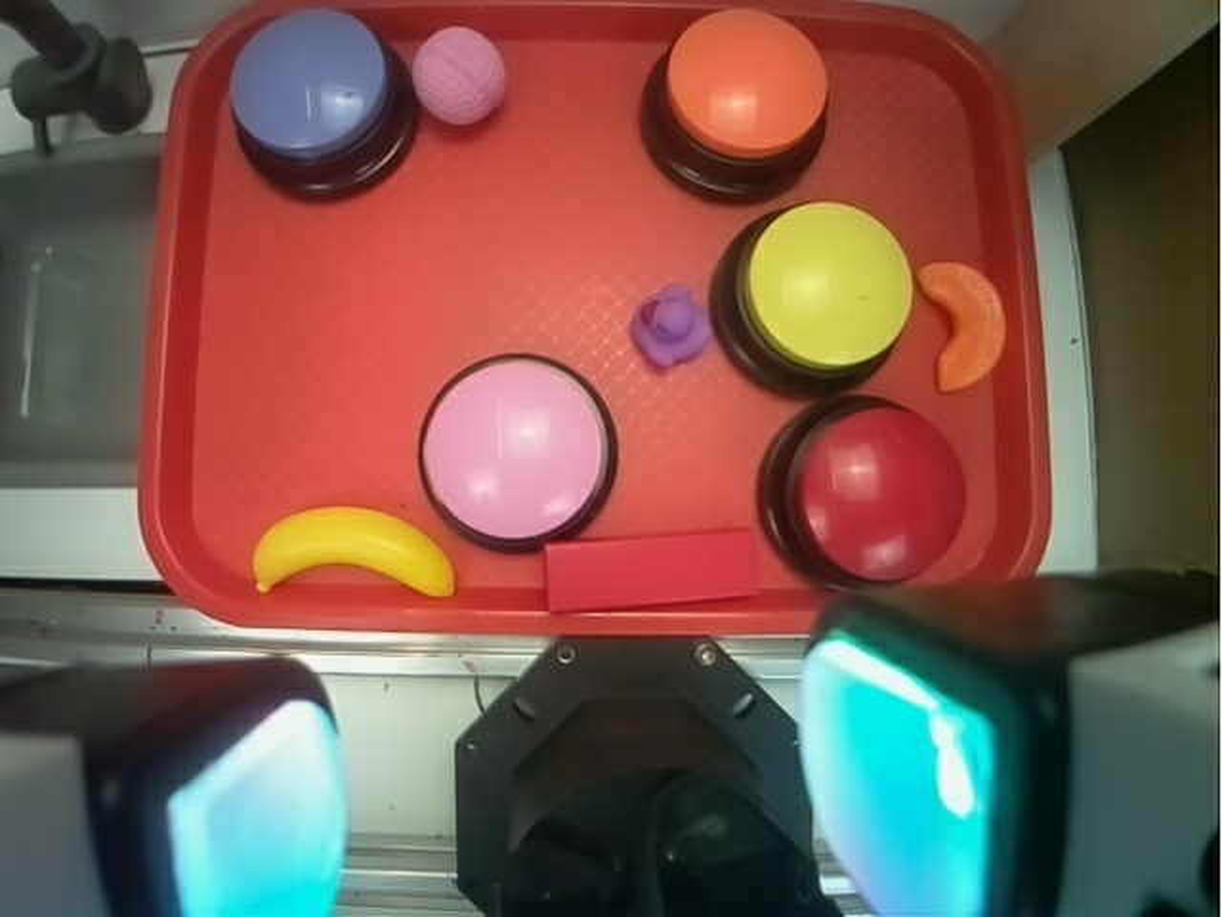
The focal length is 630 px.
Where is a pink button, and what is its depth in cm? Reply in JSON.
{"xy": [516, 449], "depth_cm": 24.9}
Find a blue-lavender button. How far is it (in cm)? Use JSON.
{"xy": [310, 79], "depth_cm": 25.9}
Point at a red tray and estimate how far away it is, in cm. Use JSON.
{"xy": [287, 381], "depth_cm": 28.3}
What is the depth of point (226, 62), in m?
0.284
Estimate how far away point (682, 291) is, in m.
0.272
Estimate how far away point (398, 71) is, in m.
0.277
